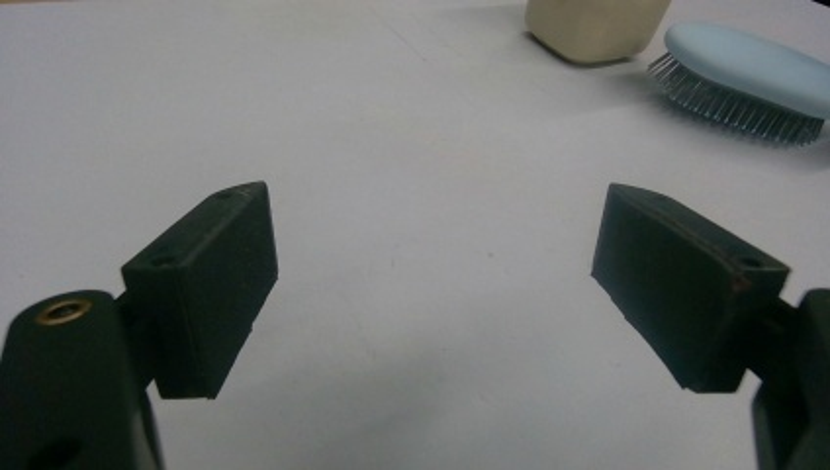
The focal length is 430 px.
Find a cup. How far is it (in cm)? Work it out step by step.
Pixel: (592, 28)
Opposite edges: (527, 32), (654, 32)
Span in pixels = 654 − 527 = 127 px
Physical span ≈ 9.1 cm
Depth = focal length × physical span / span in pixels = 430 × 9.1 / 127 = 30.8 cm
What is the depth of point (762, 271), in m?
0.07
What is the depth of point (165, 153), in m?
0.20
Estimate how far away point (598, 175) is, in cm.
22.5
